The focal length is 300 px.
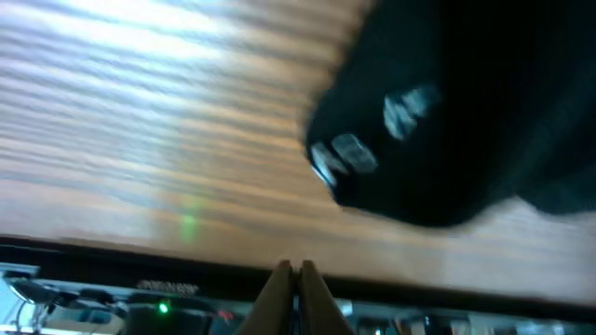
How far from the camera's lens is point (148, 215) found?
6.97 inches

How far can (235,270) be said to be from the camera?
25.2 cm

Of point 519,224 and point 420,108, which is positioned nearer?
point 420,108

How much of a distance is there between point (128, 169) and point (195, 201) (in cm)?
3.6

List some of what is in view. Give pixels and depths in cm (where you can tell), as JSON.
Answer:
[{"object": "black cloth", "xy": [466, 111]}, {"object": "white label", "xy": [349, 154], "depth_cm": 10.6}]

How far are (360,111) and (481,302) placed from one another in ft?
0.93

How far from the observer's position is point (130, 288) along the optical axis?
23.0 cm

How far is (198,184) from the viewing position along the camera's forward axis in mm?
141

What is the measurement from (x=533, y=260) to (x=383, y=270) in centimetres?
9.7

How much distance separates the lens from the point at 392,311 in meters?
0.26

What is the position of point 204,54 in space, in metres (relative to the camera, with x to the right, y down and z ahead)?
(-0.025, -0.031, 0.081)

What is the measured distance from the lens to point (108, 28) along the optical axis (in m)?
0.08

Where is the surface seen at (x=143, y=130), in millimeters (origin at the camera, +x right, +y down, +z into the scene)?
(-57, -14, 110)

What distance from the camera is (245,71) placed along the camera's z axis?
0.277ft

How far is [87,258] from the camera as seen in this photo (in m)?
0.24

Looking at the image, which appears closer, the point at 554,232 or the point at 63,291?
the point at 554,232

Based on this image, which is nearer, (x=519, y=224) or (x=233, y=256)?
(x=519, y=224)

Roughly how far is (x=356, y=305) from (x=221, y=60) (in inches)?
9.49
